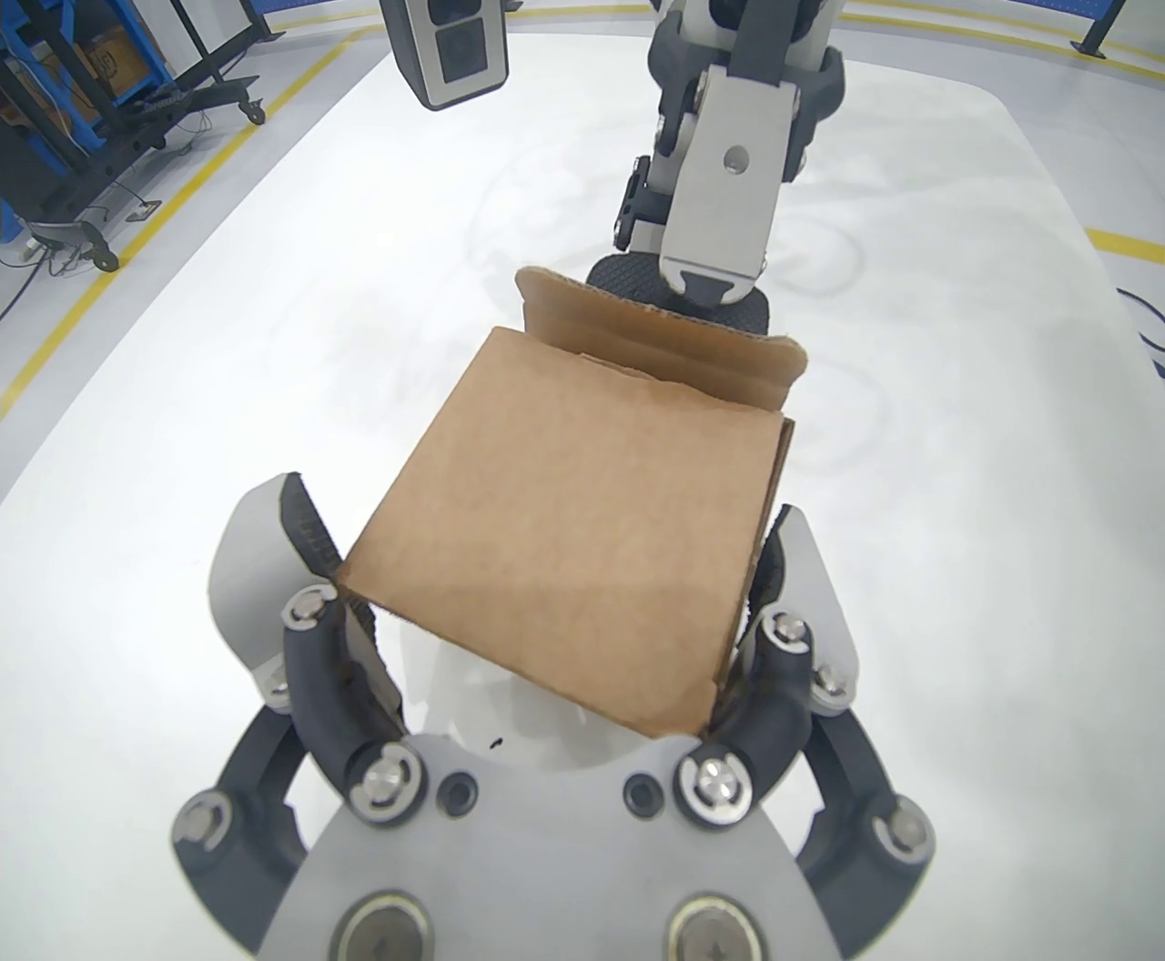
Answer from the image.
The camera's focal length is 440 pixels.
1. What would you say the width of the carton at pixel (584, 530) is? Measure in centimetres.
8.2
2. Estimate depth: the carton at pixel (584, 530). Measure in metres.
0.094
